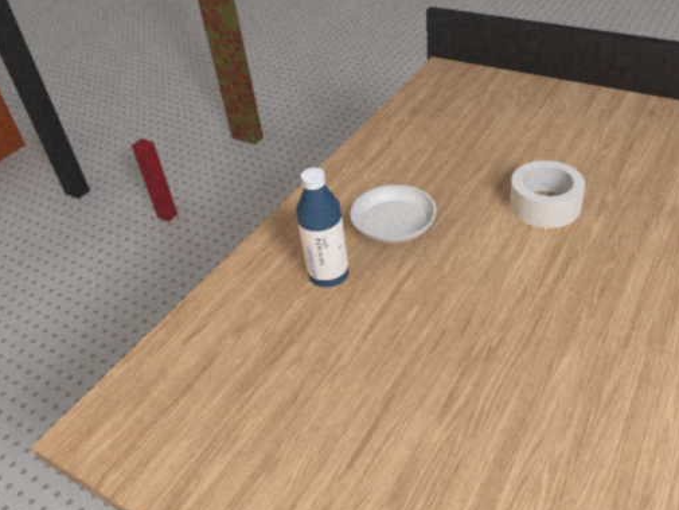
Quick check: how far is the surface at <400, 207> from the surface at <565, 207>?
about 25.3 centimetres
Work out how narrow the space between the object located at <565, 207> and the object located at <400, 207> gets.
about 11.9 centimetres
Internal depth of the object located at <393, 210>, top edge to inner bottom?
about 2.0 centimetres
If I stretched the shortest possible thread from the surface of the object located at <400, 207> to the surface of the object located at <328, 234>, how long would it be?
about 4.6 centimetres
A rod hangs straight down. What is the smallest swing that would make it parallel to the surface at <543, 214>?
about 0°
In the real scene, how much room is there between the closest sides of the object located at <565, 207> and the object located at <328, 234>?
about 27.5 centimetres
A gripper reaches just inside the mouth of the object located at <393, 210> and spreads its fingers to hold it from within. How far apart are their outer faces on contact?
about 12.5 centimetres
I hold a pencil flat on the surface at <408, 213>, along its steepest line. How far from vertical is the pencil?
about 90°
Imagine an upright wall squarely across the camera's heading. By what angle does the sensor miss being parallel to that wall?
about 42°
